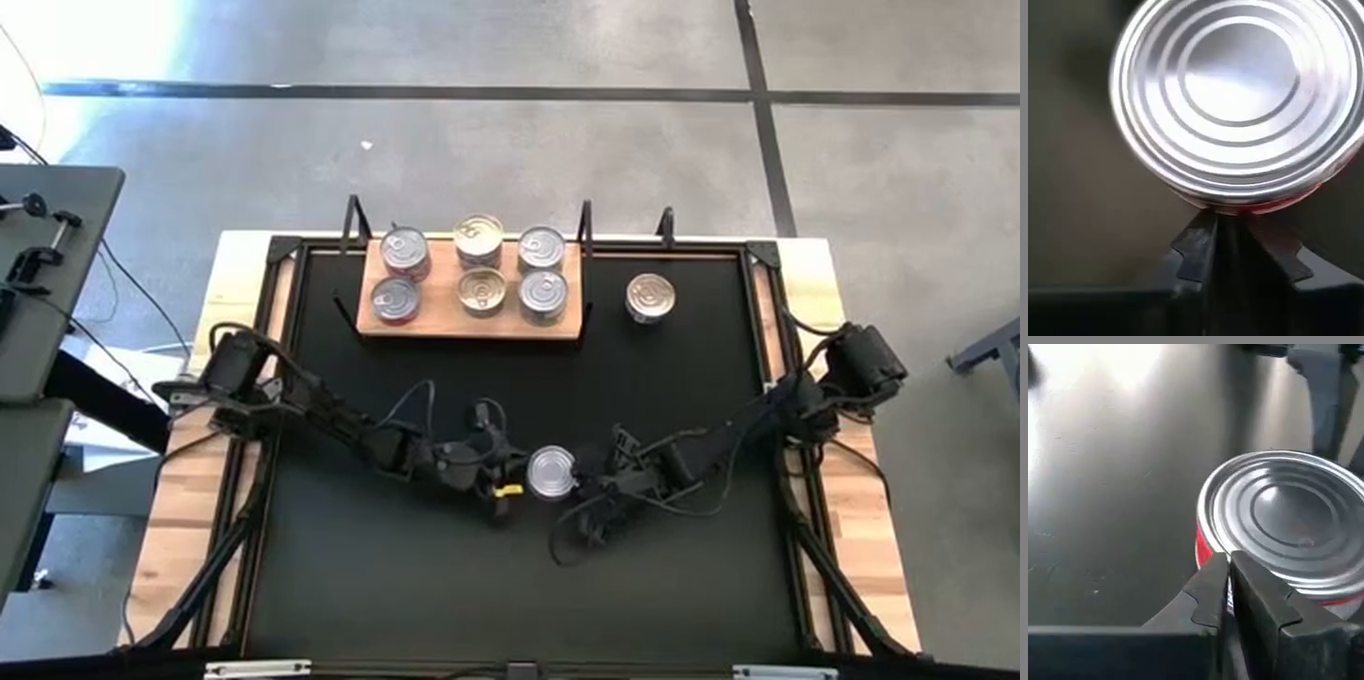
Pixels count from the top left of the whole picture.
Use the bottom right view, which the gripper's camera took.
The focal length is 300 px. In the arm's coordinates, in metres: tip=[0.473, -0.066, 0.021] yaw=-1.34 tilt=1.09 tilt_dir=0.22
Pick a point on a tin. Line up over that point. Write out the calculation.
Tin: pixel (1299, 526)
Going straight down, the gripper lands at: (1227, 604)
Error right in the image ≈ 0.027 m
Error up in the image ≈ 0.018 m
Image right, in the arm's axes = (cos(yaw), sin(yaw)) = (cos(-1.34), sin(-1.34)) = (0.229, -0.973)
Image up, in the arm's axes = (-sin(yaw), cos(yaw)) = (0.973, 0.229)
Move = error right × image right + error up × image up = 0.027 × (0.229, -0.973) + 0.018 × (0.973, 0.229) = (0.024, -0.022) m
New position = tip + move = (0.473, -0.066) + (0.024, -0.022) = (0.497, -0.088) m
Length of the move = √(0.024² + (-0.022)²) = 0.033 m
Lined up before the move (within 0.02 m)? 0.033 ≥ 0.02, so no
